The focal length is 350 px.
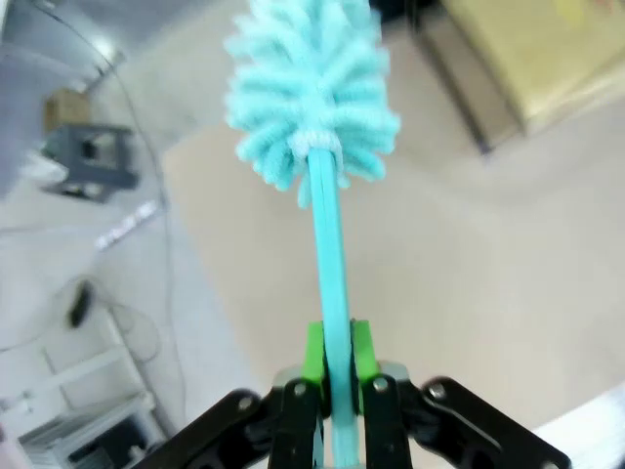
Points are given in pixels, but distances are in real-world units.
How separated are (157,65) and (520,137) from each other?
68.28 inches

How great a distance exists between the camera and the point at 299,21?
0.428 ft

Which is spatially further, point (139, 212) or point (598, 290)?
point (139, 212)

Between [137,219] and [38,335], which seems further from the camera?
[38,335]

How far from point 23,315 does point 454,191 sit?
2.83m

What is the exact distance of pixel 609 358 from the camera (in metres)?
0.35

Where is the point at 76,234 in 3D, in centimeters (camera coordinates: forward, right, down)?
(169.0, -135.7, -3.1)

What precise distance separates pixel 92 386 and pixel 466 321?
212.7cm

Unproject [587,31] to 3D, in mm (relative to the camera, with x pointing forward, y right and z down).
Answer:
(202, 236, -182)

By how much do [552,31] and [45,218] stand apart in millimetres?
2494

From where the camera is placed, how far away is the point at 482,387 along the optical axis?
0.40 meters

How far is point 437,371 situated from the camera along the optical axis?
41.5 centimetres

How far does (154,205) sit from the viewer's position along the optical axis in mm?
1517

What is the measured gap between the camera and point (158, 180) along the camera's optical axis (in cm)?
152.7

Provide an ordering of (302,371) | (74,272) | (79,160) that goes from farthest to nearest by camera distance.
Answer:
1. (74,272)
2. (79,160)
3. (302,371)

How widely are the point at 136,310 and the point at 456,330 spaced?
64.00 inches

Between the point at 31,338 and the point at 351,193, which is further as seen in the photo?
the point at 31,338

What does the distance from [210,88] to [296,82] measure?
1531mm

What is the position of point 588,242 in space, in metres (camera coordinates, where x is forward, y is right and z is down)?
(0.355, 0.343, 0.003)

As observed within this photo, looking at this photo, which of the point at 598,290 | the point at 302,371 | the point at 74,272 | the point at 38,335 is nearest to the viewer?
the point at 302,371

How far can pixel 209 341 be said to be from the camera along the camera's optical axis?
4.965ft

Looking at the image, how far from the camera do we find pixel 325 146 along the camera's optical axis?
126mm

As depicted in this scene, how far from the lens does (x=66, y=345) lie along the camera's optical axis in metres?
1.79
